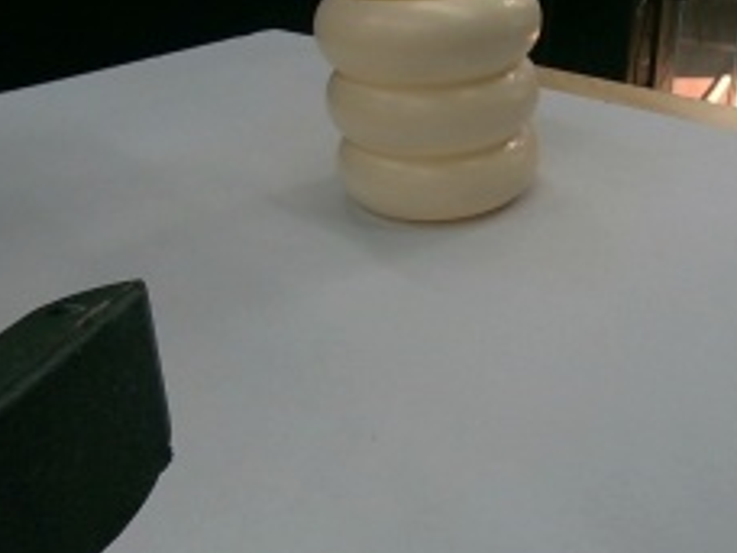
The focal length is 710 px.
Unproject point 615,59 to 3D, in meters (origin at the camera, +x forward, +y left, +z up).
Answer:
(1.547, -0.557, 0.487)

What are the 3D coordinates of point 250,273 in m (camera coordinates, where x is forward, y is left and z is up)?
(0.318, 0.050, 0.001)

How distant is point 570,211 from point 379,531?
201mm

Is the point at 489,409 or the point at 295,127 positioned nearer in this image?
the point at 489,409

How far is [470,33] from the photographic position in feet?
0.953

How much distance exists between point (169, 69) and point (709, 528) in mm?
584

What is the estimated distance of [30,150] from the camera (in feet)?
1.609

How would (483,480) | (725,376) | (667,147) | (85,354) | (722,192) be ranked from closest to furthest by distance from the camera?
(85,354)
(483,480)
(725,376)
(722,192)
(667,147)

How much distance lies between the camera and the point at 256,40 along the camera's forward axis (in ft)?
2.312

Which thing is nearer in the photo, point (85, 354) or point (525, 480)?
point (85, 354)

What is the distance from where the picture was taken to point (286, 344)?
269 millimetres

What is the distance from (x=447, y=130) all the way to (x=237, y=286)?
113 millimetres

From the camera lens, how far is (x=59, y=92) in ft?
1.984

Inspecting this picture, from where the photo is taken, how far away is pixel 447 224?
1.107 feet

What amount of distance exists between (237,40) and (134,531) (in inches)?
23.35

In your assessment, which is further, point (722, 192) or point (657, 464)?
point (722, 192)

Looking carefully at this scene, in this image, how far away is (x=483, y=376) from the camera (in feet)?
0.777

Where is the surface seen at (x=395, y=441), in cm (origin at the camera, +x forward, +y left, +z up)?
(21.7, -0.9, -5.1)

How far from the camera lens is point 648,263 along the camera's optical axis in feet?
0.936

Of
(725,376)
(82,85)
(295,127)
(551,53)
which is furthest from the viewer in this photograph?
(551,53)

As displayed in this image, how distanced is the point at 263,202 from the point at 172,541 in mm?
216

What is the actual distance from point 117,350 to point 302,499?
133mm

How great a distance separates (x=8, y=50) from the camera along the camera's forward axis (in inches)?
34.69
